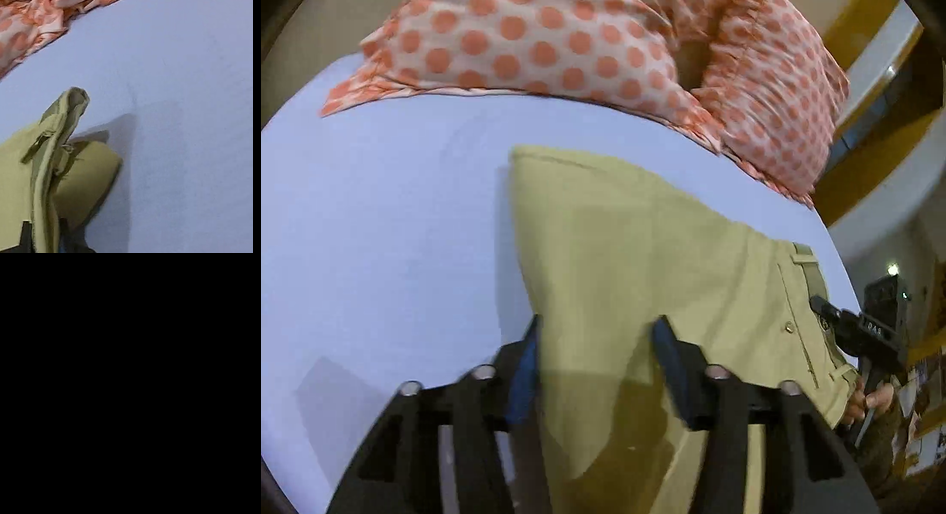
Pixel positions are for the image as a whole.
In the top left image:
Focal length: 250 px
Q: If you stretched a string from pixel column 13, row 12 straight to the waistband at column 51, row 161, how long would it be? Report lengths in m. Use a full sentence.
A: Measured point to point, pixel column 13, row 12 and the waistband at column 51, row 161 are 0.345 metres apart.
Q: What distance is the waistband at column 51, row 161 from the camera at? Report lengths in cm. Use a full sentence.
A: The camera sees the waistband at column 51, row 161 at a depth of 11.4 centimetres.
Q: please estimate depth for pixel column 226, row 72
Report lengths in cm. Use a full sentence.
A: In camera coordinates, pixel column 226, row 72 has a depth of 13.2 centimetres.
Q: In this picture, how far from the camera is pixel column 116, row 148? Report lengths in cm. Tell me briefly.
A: The depth of pixel column 116, row 148 is 14.6 centimetres.
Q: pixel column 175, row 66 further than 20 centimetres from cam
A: no
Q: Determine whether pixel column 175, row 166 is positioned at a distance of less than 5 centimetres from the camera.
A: no
